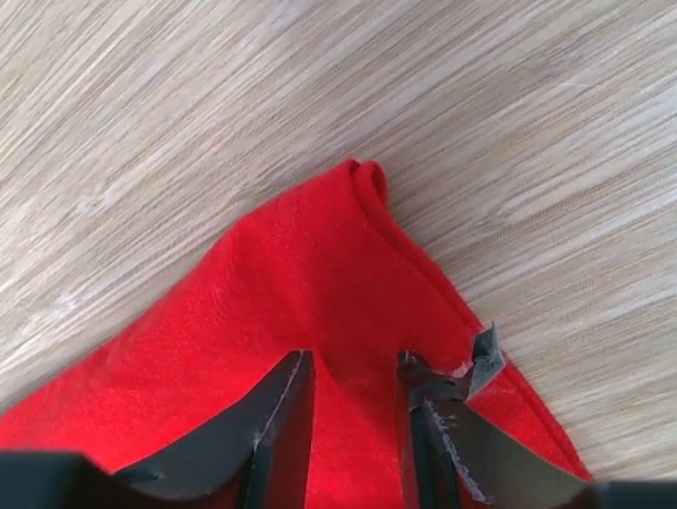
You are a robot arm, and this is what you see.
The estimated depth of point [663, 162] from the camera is 0.118 metres.
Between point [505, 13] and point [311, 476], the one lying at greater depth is point [311, 476].
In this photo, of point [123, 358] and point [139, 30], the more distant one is point [123, 358].
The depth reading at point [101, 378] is 0.183 metres.
